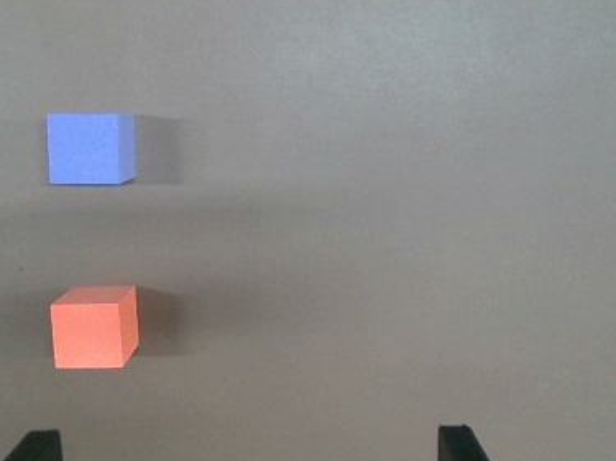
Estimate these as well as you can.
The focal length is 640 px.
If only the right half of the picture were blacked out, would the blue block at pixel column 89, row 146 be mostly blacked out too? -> No.
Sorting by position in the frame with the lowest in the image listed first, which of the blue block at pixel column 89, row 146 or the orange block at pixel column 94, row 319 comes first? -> The orange block.
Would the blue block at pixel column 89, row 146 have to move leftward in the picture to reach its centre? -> No.
